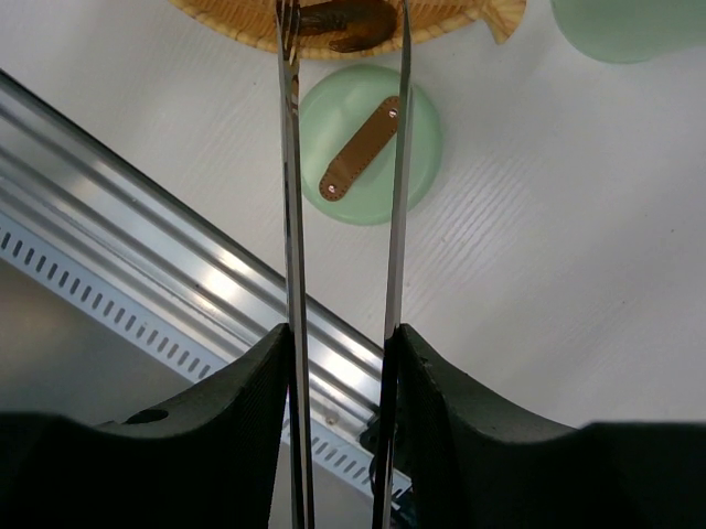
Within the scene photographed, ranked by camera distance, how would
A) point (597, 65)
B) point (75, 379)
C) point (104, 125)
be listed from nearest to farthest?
point (597, 65), point (104, 125), point (75, 379)

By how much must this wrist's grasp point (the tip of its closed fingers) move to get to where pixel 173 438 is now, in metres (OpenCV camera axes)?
(-0.016, -0.002, -0.103)

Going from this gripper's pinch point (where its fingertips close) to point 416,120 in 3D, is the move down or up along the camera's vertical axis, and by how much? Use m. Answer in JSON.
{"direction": "up", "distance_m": 0.117}

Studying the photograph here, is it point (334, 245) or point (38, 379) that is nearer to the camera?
point (334, 245)

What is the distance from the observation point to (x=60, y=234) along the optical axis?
0.35m

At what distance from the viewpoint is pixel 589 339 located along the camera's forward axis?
34.8 cm

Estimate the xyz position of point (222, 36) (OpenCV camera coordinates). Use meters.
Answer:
(-0.090, -0.159, 0.294)

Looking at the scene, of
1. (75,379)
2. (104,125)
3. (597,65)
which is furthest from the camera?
(75,379)

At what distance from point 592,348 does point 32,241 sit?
1.548ft

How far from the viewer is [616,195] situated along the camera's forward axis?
30.8cm

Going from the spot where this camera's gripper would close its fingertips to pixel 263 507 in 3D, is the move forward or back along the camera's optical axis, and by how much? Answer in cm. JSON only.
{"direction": "back", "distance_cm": 5.8}

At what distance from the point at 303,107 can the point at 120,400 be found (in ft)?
1.06

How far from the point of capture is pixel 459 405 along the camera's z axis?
0.262 feet

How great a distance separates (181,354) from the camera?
383mm

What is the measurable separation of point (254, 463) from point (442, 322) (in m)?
0.28

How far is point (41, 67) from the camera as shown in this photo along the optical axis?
31.1cm

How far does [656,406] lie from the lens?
36.3 centimetres

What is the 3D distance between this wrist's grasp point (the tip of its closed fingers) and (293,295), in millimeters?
209

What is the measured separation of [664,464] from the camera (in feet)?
0.10

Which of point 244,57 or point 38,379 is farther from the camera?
point 38,379

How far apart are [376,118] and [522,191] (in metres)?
0.12

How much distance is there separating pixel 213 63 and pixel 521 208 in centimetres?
24.4

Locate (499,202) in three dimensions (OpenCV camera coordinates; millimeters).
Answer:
(108, -48, 317)

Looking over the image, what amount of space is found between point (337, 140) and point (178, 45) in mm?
131

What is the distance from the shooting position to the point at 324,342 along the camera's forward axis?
368mm

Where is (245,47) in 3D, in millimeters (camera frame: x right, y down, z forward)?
(-74, -152, 295)

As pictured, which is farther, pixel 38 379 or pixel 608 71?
pixel 38 379
